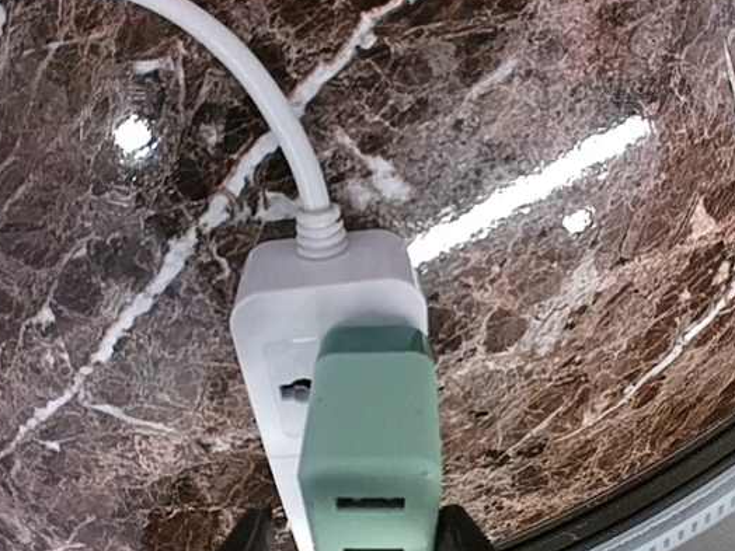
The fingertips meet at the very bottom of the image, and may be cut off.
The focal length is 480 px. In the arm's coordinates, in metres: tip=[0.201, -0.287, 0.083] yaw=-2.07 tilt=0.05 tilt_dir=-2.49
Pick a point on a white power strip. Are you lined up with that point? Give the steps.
White power strip: at (293, 299)
Where the gripper would land: (360, 528)
Error right in the image ≈ -0.012 m
Error up in the image ≈ 0.035 m
Image right, in the arm's axes = (cos(yaw), sin(yaw)) = (cos(-2.07), sin(-2.07)) = (-0.479, -0.878)
Image up, in the arm's axes = (-sin(yaw), cos(yaw)) = (0.878, -0.479)
Move = error right × image right + error up × image up = -0.012 × (-0.479, -0.878) + 0.035 × (0.878, -0.479) = (0.036, -0.006) m
Target = tip + move = (0.201, -0.287) + (0.036, -0.006) = (0.237, -0.293) m
Distance to move = √(0.036² + (-0.006)²) = 0.036 m
Lined up (within 0.02 m)? 0.036 ≥ 0.02, so no
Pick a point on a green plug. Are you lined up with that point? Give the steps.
Green plug: at (371, 450)
Where the gripper would land: (360, 528)
Error right in the image ≈ 0.002 m
Error up in the image ≈ 0.026 m
Image right, in the arm's axes = (cos(yaw), sin(yaw)) = (cos(-2.07), sin(-2.07)) = (-0.479, -0.878)
Image up, in the arm's axes = (-sin(yaw), cos(yaw)) = (0.878, -0.479)
Move = error right × image right + error up × image up = 0.002 × (-0.479, -0.878) + 0.026 × (0.878, -0.479) = (0.022, -0.014) m
Target = tip + move = (0.201, -0.287) + (0.022, -0.014) = (0.223, -0.301) m
Distance to move = √(0.022² + (-0.014)²) = 0.026 m
Lined up (within 0.02 m)? 0.026 ≥ 0.02, so no
